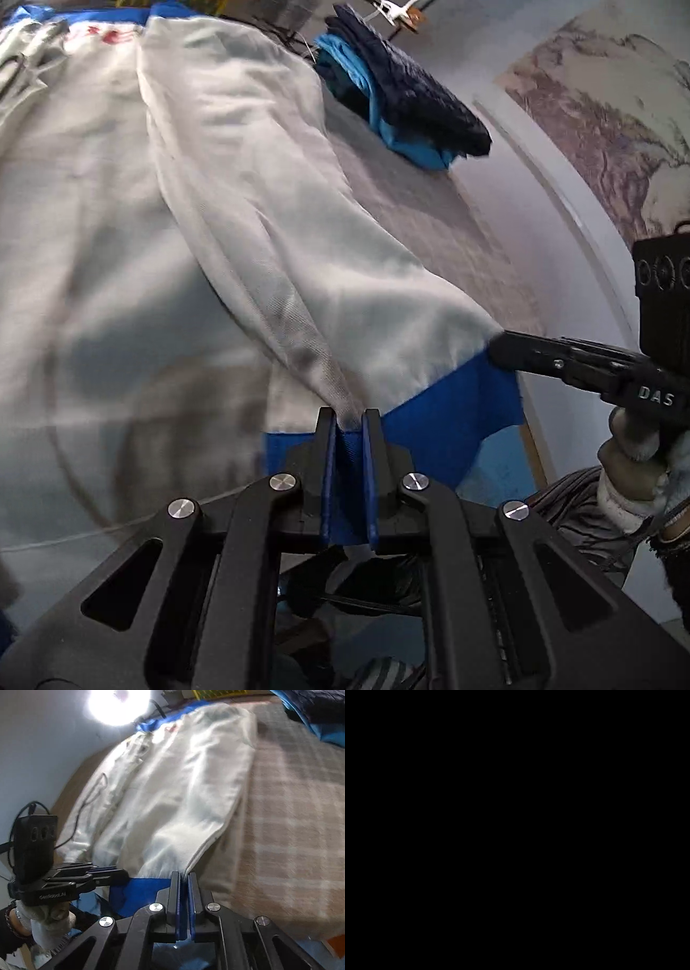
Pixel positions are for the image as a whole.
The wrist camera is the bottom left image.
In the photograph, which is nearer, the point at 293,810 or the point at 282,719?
the point at 293,810

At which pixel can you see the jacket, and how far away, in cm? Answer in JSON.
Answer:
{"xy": [179, 788], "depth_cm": 26.2}

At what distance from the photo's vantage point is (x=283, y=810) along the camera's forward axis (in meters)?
0.162

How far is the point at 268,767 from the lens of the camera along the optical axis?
0.201 meters

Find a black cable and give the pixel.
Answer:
[93, 793]

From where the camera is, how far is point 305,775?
16.2 cm

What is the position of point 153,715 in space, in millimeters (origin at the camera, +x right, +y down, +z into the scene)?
(-168, -952, 1076)

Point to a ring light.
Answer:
(120, 699)

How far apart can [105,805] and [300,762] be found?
0.427 meters

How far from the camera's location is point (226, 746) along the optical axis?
0.826 ft

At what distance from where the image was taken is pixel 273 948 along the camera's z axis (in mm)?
42

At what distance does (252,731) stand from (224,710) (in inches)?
5.15

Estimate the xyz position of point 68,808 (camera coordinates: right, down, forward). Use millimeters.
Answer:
(-1196, -257, 1546)

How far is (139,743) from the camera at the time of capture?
44.0 centimetres

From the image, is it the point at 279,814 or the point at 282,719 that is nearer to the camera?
the point at 279,814

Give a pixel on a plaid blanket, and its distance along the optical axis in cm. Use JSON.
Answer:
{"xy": [310, 822], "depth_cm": 13.5}

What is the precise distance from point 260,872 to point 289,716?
1.299 ft

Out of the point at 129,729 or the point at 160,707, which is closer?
the point at 160,707

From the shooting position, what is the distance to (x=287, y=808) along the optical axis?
0.160 metres

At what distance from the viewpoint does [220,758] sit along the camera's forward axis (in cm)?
24.0

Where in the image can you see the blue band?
[140,892]

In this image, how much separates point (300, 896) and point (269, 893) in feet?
0.114
